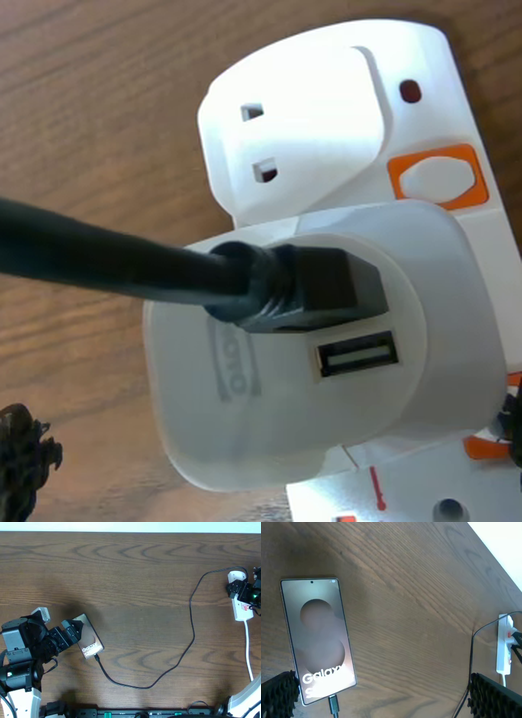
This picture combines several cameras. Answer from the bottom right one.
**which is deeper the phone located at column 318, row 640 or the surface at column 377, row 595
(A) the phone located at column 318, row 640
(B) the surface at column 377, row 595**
(B) the surface at column 377, row 595

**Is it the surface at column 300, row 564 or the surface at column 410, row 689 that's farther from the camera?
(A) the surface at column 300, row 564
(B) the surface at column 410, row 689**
(B) the surface at column 410, row 689

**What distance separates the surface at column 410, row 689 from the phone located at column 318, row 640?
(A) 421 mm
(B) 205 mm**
(B) 205 mm

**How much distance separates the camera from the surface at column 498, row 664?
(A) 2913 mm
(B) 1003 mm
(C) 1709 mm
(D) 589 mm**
(D) 589 mm

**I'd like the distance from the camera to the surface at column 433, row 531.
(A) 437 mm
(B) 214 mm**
(A) 437 mm

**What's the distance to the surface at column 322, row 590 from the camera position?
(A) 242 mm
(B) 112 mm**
(A) 242 mm

